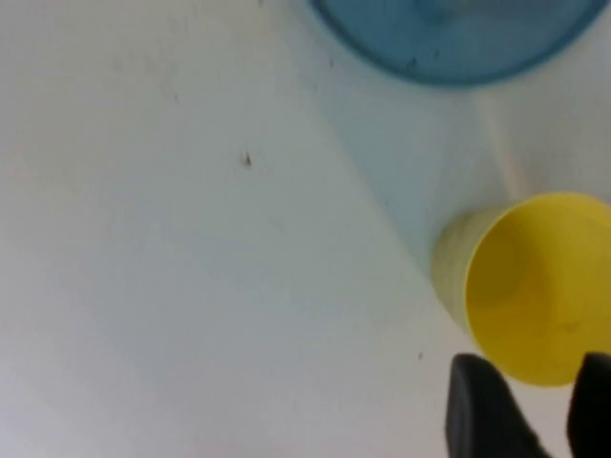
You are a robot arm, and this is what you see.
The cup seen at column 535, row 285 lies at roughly 31.6 cm from the camera.
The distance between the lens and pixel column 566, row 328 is 28.0 cm.
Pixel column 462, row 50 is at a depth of 30.7 cm.
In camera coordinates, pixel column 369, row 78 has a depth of 30.9 cm.
